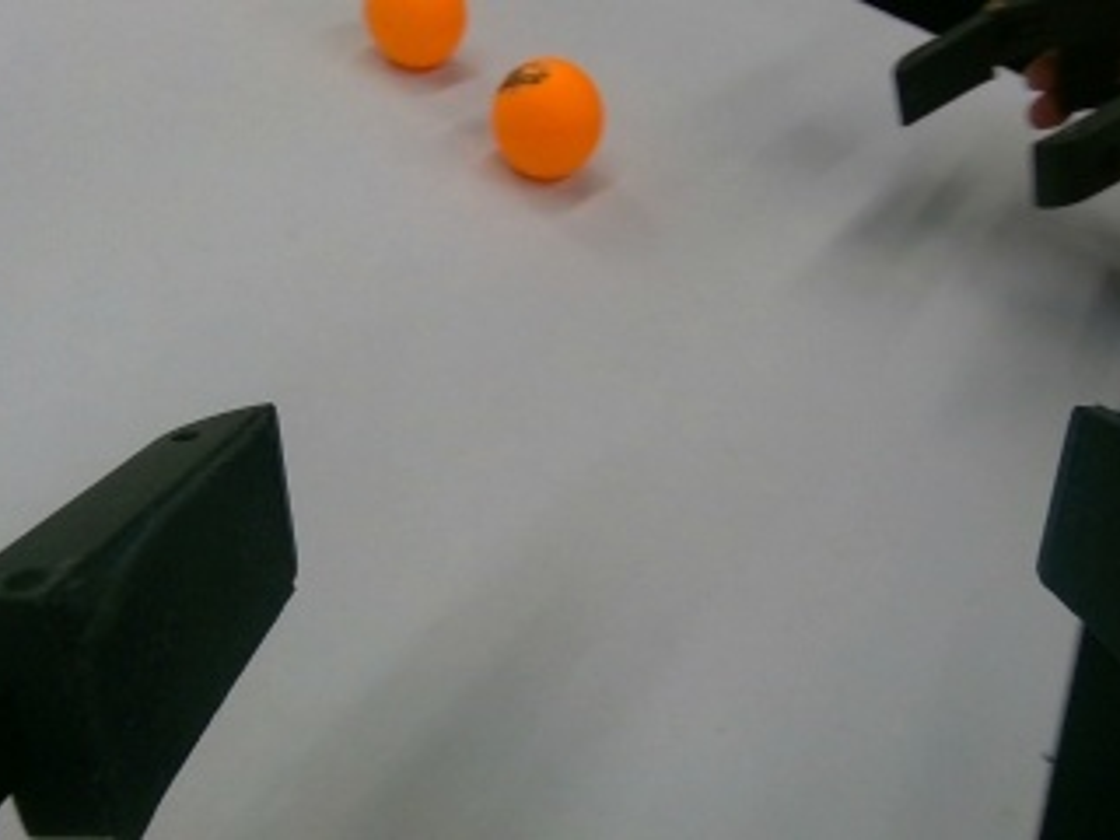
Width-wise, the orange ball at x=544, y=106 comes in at 3.9cm.
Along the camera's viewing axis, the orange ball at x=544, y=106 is 25.3cm out.
